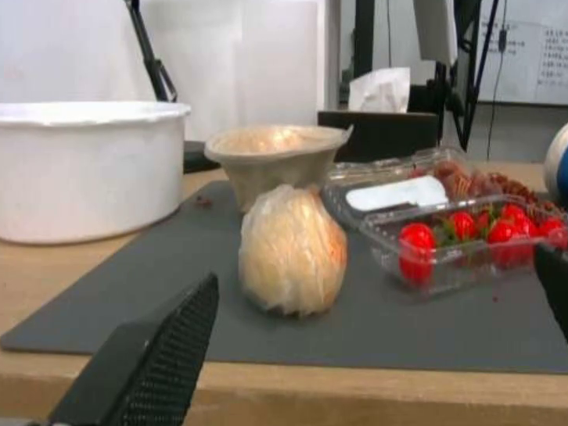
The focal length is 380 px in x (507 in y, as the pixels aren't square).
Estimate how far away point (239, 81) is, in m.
0.792
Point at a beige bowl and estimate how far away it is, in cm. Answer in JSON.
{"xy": [262, 159], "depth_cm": 37.9}
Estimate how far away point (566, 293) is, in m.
0.101
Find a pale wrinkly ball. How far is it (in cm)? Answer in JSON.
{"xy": [293, 245], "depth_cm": 24.8}
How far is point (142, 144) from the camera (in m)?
0.372
